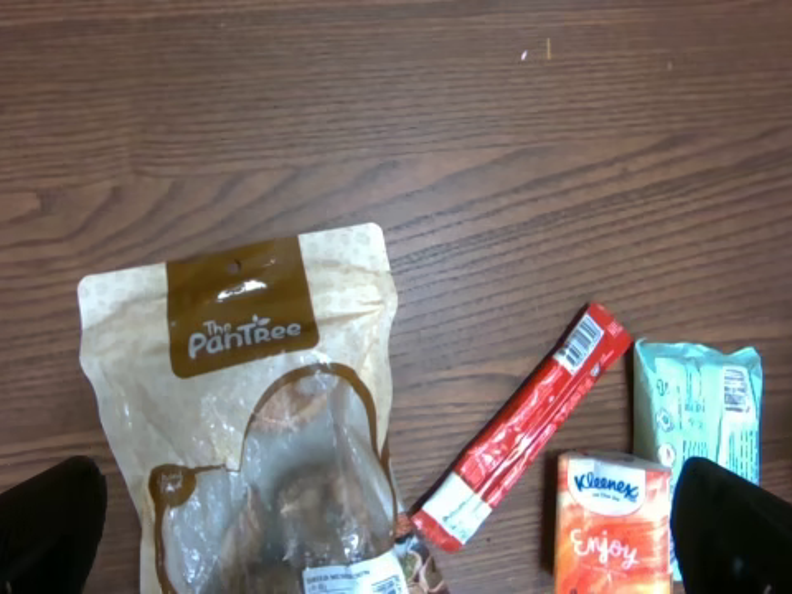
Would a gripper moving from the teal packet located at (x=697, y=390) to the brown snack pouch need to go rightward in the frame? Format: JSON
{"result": "no"}

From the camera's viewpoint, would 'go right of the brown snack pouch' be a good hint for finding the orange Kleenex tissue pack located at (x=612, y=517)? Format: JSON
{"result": "yes"}

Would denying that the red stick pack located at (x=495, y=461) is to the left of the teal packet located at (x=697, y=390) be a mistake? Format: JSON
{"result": "yes"}

